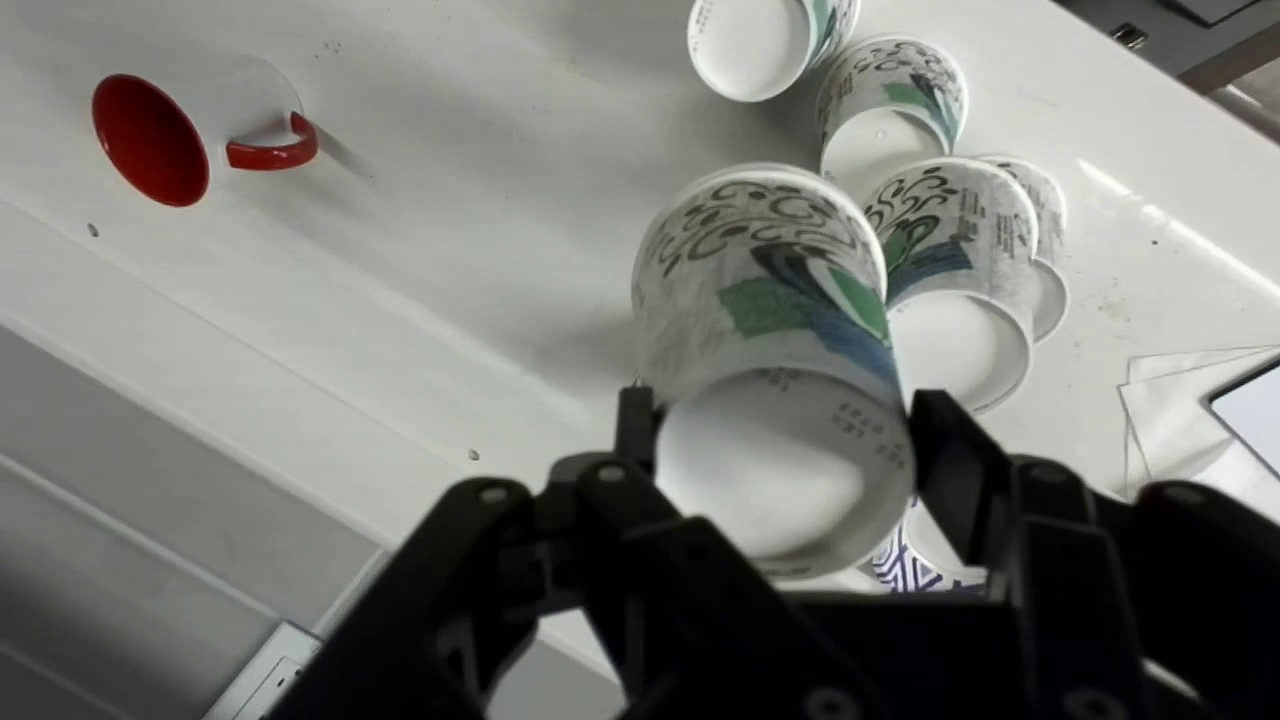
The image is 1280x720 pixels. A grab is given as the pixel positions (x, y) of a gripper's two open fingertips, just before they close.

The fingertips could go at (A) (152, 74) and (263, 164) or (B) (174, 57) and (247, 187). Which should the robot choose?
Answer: B

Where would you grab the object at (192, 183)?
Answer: [[164, 55], [249, 181]]

